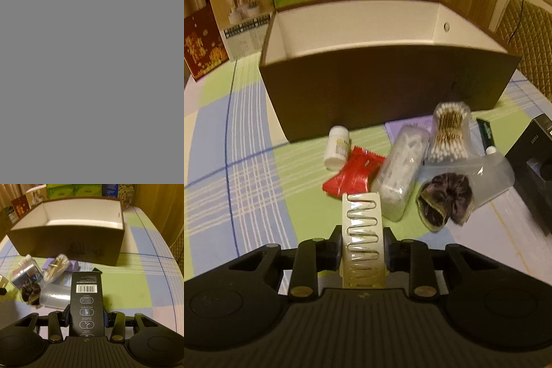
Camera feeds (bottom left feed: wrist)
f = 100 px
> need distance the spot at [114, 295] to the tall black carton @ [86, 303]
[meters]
0.14m
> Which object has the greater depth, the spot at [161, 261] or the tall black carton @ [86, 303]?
the spot at [161, 261]
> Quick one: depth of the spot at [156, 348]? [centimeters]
4cm
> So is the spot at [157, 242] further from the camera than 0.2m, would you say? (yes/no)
yes
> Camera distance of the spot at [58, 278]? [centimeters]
27cm
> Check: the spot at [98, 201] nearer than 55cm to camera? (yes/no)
yes
